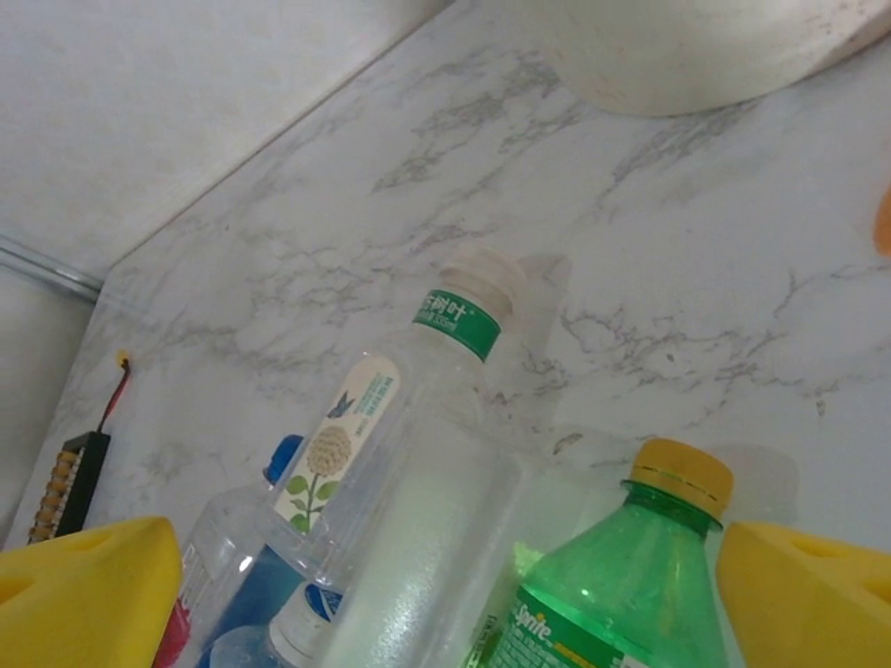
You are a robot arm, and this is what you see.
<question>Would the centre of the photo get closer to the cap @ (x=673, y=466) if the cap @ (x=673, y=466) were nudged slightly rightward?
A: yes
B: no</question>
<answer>B</answer>
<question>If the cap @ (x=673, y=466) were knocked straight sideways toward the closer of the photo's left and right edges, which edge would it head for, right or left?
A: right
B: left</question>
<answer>A</answer>
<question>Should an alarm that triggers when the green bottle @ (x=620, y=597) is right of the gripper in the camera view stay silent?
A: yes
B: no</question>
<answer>B</answer>
